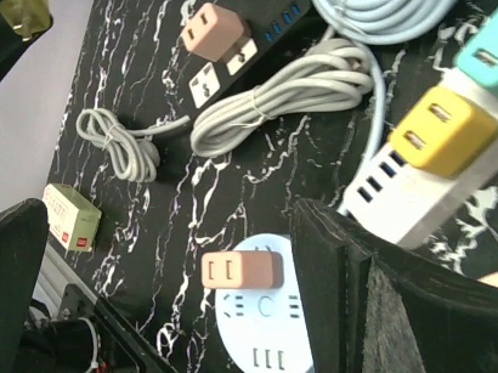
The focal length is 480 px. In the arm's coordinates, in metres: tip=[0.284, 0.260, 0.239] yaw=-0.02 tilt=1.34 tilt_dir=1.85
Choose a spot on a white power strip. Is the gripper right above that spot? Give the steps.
White power strip: at (396, 201)
Spot straight below the gripper: (463, 253)
Offset right in the picture: about -0.022 m
Offset up in the picture: about 0.032 m
Picture right, in the arm's axes = (cos(yaw), sin(yaw)) = (cos(-0.02), sin(-0.02)) = (1.000, -0.020)
Picture up, in the arm's axes = (-sin(yaw), cos(yaw)) = (0.020, 1.000)
Move = offset right * picture right + offset up * picture up = -0.022 * (1.000, -0.020) + 0.032 * (0.020, 1.000) = (-0.021, 0.032) m
Goal = tip + move = (0.284, 0.260) + (-0.021, 0.032) = (0.263, 0.292) m
Length of the move = sqrt((-0.021)^2 + 0.032^2) = 0.038 m
Lined up (within 0.02 m)? 0.038 >= 0.02, so no
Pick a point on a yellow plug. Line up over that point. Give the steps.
Yellow plug: at (24, 9)
Spot straight below the gripper: (463, 253)
Offset right in the picture: about -0.161 m
Offset up in the picture: about 0.159 m
Picture right, in the arm's axes = (cos(yaw), sin(yaw)) = (cos(-0.02), sin(-0.02)) = (1.000, -0.020)
Picture up, in the arm's axes = (-sin(yaw), cos(yaw)) = (0.020, 1.000)
Move = offset right * picture right + offset up * picture up = -0.161 * (1.000, -0.020) + 0.159 * (0.020, 1.000) = (-0.158, 0.162) m
Goal = tip + move = (0.284, 0.260) + (-0.158, 0.162) = (0.126, 0.422) m
Length of the move = sqrt((-0.158)^2 + 0.162^2) = 0.226 m
Lined up before the move (within 0.02 m)? 0.226 >= 0.02, so no
